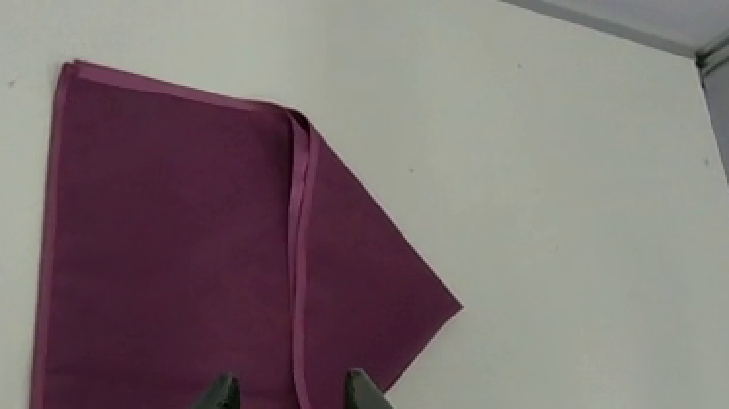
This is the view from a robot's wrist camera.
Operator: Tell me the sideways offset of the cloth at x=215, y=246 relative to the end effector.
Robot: left: 5.5 cm
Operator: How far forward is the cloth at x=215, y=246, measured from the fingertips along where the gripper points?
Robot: approx. 29.8 cm
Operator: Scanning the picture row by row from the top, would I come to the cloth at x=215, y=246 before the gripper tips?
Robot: yes
